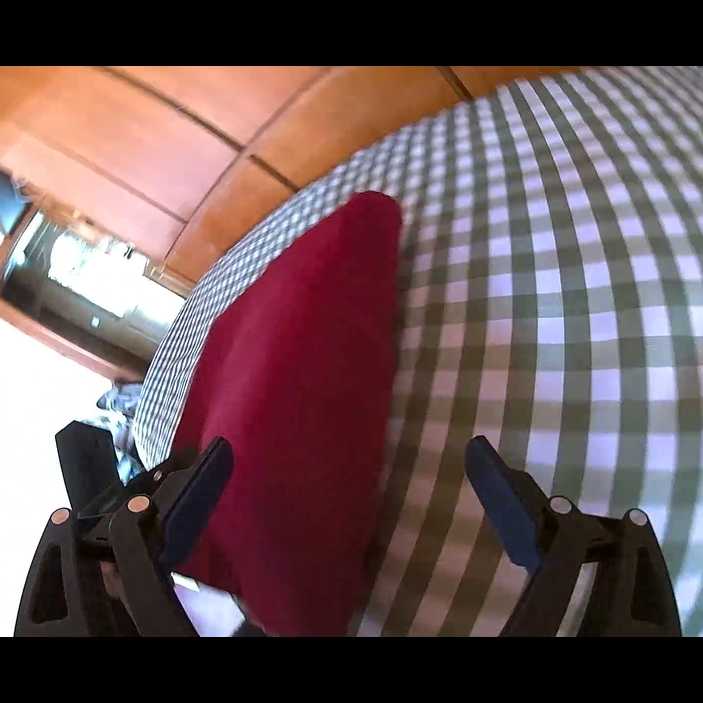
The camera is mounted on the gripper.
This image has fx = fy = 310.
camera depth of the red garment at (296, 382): 0.161 metres.
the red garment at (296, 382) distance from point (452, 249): 0.127 metres.
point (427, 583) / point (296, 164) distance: 0.648 metres.
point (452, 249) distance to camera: 0.188 metres.
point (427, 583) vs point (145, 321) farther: Point (145, 321).
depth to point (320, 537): 0.136 metres.
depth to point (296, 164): 0.530 metres.
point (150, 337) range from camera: 3.062 metres.
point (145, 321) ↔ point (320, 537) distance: 3.662 metres.
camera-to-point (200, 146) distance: 0.501 metres.
